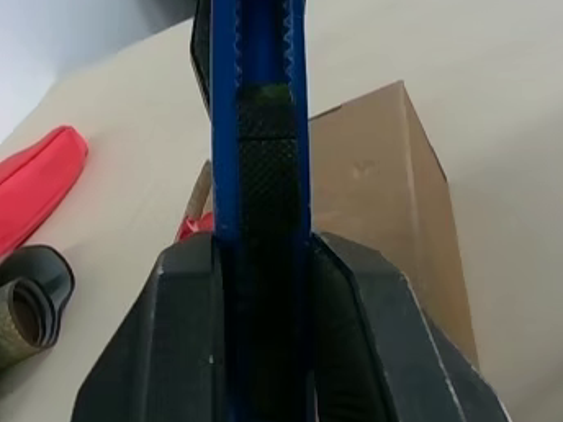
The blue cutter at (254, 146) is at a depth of 93 mm.
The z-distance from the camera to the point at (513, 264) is 239 mm.
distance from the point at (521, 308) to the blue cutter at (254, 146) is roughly 159 mm
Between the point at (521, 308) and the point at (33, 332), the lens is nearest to the point at (521, 308).
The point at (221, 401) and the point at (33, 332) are 320 mm apart.
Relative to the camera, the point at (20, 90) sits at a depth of 792 mm.
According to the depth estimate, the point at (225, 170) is 92 mm from the camera.
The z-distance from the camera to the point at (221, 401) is 62 mm.
